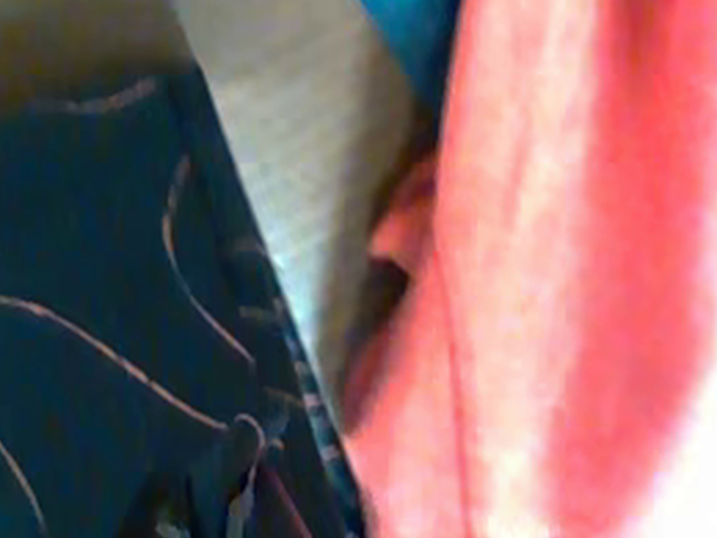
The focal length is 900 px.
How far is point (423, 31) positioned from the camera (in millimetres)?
174

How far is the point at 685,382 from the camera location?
16.7 centimetres

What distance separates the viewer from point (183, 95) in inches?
6.60

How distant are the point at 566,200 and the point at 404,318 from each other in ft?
0.127

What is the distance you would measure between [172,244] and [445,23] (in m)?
0.067

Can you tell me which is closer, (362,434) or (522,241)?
(522,241)

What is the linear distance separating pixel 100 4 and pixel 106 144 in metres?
0.026

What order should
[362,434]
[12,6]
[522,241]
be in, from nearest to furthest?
[12,6] < [522,241] < [362,434]

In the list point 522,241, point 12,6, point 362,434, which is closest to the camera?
point 12,6

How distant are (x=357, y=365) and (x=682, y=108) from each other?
86 millimetres

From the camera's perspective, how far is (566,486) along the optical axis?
17.9 cm

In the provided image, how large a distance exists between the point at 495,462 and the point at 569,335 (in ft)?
0.093

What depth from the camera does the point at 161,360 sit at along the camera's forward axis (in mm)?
182

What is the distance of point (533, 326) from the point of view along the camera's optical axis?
0.176 meters

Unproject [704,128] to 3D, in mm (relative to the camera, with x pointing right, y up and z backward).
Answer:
(57, 24, -160)

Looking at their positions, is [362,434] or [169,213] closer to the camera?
[169,213]

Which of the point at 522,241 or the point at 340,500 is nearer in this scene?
the point at 522,241

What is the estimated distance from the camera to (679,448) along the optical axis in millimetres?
170

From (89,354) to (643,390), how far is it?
0.104 m

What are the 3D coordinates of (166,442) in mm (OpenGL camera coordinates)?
(-40, -36, -186)

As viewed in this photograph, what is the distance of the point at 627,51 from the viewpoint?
0.171 meters

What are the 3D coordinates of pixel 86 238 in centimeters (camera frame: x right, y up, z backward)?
(-5.3, 0.6, -16.8)

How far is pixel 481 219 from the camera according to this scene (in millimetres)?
171
